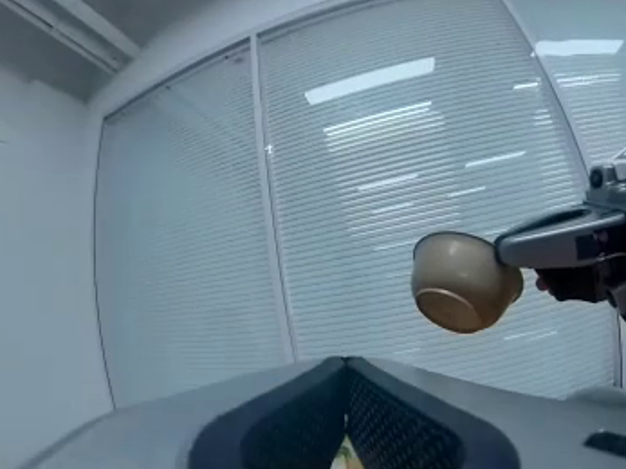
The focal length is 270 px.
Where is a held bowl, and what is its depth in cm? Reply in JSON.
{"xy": [464, 280], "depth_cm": 20.1}
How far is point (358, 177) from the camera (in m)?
0.92
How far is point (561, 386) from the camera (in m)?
0.66
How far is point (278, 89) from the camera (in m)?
1.05
